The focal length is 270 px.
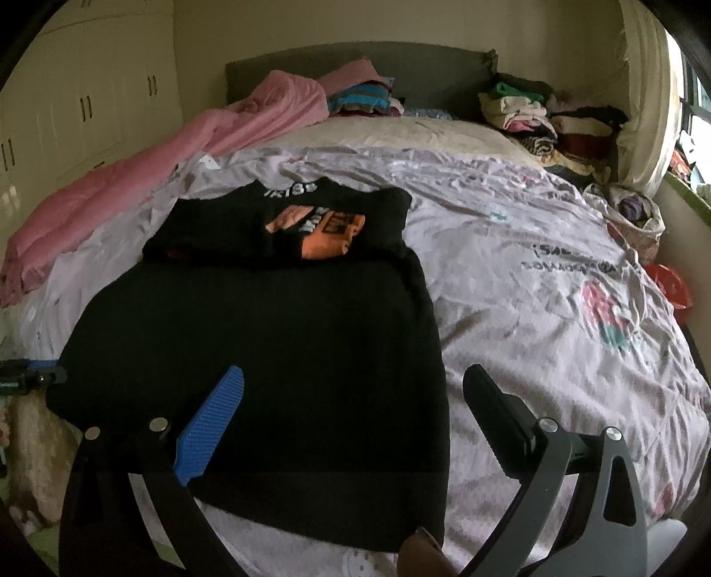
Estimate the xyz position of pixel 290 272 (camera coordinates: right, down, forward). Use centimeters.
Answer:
(-6.5, -1.9, 27.8)

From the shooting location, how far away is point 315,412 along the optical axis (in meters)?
0.16

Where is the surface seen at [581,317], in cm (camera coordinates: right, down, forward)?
(23.9, 2.8, 21.2)

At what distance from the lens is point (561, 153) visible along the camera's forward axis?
43.03 inches

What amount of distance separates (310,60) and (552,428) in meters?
2.34

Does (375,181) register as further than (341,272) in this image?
Yes

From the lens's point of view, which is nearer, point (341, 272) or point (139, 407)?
point (139, 407)

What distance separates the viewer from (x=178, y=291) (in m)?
0.26

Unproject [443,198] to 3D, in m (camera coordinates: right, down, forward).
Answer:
(0.152, -0.157, 0.425)

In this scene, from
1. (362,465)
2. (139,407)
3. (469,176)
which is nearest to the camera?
(362,465)

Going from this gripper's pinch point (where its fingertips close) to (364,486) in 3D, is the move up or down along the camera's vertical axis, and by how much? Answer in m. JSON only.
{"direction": "down", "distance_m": 0.074}

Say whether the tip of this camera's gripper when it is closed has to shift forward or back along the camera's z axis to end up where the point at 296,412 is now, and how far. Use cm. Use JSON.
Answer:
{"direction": "forward", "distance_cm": 3.5}

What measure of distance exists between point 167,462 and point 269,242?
283mm

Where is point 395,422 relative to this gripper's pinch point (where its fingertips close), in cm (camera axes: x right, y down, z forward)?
(2.5, 4.5, 2.5)

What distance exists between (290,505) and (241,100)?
183.3 centimetres

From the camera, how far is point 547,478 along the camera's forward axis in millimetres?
42

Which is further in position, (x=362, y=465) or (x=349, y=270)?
(x=349, y=270)

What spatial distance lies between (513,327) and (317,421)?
6.85 inches

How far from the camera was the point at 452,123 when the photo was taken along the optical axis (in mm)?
1271

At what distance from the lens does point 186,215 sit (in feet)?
1.25

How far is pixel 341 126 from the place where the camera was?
1.15 metres

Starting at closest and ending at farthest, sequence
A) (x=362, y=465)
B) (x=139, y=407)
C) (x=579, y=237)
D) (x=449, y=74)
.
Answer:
(x=362, y=465), (x=139, y=407), (x=579, y=237), (x=449, y=74)

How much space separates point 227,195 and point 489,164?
59.7cm

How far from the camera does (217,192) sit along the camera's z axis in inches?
18.31

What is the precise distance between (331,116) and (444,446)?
1.75 m

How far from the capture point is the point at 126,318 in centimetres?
22.7

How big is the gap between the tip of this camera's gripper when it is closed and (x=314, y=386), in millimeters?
63
